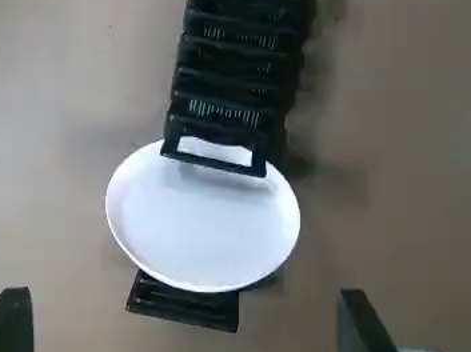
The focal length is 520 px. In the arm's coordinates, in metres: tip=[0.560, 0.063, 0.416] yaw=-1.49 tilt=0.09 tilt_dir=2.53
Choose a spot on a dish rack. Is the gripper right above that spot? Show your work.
Dish rack: pixel (242, 46)
Going straight down, the gripper lands at: (230, 99)
Error right in the picture ≈ 0.011 m
Error up in the picture ≈ 0.053 m
Picture right, in the arm's axes = (cos(yaw), sin(yaw)) = (cos(-1.49), sin(-1.49)) = (0.081, -0.997)
Picture up, in the arm's axes = (-sin(yaw), cos(yaw)) = (0.997, 0.081)
Move = error right × picture right + error up × picture up = 0.011 × (0.081, -0.997) + 0.053 × (0.997, 0.081) = (0.054, -0.007) m
New position = tip + move = (0.560, 0.063) + (0.054, -0.007) = (0.614, 0.056) m
Distance to move = √(0.054² + (-0.007)²) = 0.054 m
Lined up (within 0.02 m)? 0.054 ≥ 0.02, so no
